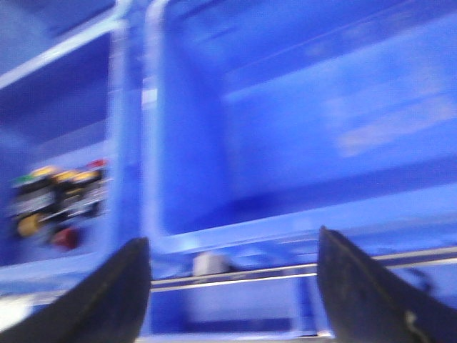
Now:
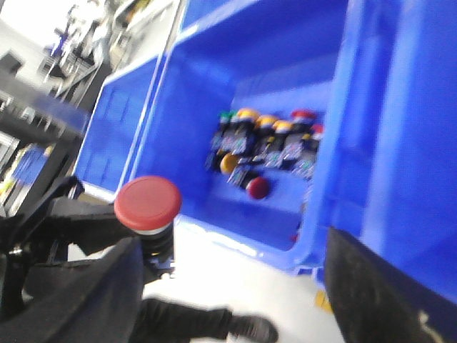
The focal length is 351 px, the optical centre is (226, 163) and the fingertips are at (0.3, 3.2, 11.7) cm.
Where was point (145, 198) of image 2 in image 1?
out of view
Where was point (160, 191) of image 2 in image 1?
out of view
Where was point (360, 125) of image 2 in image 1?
[135, 149]
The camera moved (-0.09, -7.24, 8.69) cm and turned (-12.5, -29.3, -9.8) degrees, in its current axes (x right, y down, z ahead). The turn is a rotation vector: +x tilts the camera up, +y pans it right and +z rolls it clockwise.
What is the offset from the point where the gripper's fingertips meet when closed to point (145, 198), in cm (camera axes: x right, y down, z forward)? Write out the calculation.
Same point in image 1: out of view, so can't triangulate
Depth by eye ~ 21.2 cm
Right of the camera = (x - centre x) * depth / focal length = (145 - 226) * 21.2 / 351 = -4.9 cm
Down from the camera = (y - centre y) * depth / focal length = (198 - 163) * 21.2 / 351 = 2.1 cm
Offset = (right, down, depth) - fingertips = (-4.9, 2.1, 21.2) - (0.3, 3.2, 11.7) = (-5.2, -1.1, 9.5) cm
If I closed now, would that point be between the fingertips? no
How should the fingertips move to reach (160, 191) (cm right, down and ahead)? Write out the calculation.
Same point in image 1: out of view, so can't triangulate
Depth by eye ~ 21.6 cm
Right of the camera = (x - centre x) * depth / focal length = (160 - 226) * 21.6 / 351 = -4.1 cm
Down from the camera = (y - centre y) * depth / focal length = (191 - 163) * 21.6 / 351 = 1.7 cm
Offset = (right, down, depth) - fingertips = (-4.1, 1.7, 21.6) - (0.3, 3.2, 11.7) = (-4.4, -1.5, 9.9) cm
If I closed now, would that point be between the fingertips? no
